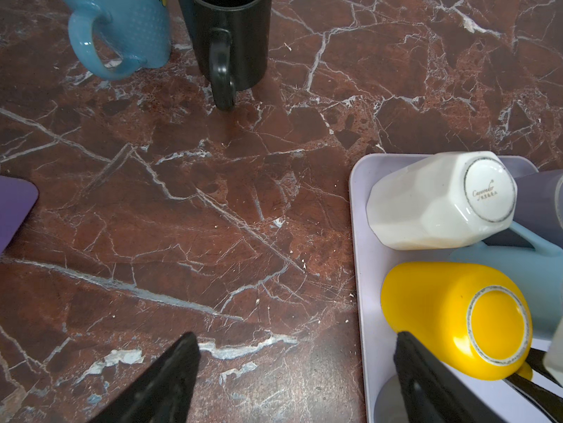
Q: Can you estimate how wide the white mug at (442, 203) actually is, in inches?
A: 3.0 in
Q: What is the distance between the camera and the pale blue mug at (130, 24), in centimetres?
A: 19.6 cm
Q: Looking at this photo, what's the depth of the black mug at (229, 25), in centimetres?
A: 19.0 cm
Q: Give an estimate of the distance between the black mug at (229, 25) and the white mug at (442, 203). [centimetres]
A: 21.2 cm
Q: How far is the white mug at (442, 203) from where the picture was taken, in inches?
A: 7.0 in
